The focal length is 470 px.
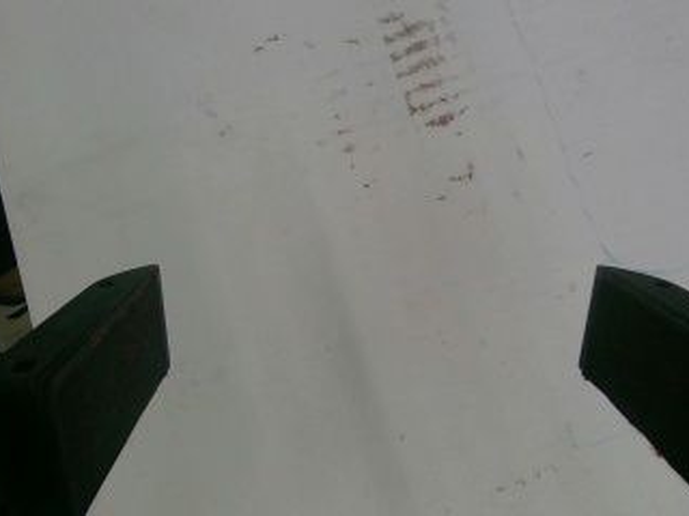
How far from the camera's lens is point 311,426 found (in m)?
0.239

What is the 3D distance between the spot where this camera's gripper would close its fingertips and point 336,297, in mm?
136

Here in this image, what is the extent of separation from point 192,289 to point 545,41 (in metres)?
0.243

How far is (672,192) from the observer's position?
0.880 feet

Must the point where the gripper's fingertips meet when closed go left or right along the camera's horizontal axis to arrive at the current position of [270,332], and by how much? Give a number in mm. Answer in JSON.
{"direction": "left", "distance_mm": 44}

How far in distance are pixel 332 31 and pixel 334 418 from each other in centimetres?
21.2

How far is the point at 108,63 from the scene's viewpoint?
9.94 inches

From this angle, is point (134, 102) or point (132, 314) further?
point (134, 102)

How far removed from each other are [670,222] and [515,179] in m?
0.091

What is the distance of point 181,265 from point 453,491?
0.183 m

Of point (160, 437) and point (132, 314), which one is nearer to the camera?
point (132, 314)

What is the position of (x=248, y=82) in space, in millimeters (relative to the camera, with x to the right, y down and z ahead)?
(-53, -97, 257)

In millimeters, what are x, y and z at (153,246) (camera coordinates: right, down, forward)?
(-101, -6, 243)

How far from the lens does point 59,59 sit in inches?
9.88

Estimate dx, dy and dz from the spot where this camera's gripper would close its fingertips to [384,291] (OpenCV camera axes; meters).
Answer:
(0.016, 0.011, 0.137)

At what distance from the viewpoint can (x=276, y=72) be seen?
0.848 feet

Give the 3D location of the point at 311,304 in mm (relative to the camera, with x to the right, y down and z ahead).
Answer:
(-18, 24, 246)

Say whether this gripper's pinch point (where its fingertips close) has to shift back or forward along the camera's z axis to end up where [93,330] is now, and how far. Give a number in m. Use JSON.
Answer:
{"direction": "back", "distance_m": 0.043}

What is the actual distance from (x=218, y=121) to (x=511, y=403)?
217 millimetres

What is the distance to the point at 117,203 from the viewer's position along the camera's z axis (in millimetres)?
245

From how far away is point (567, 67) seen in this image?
0.272 meters

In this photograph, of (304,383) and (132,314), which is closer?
(132,314)

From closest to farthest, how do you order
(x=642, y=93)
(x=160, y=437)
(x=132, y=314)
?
1. (x=132, y=314)
2. (x=160, y=437)
3. (x=642, y=93)

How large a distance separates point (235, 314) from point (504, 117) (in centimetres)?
18.4

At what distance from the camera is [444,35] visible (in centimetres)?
26.8

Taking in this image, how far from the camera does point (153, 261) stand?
0.243 meters

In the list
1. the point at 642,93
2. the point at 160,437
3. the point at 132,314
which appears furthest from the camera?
the point at 642,93
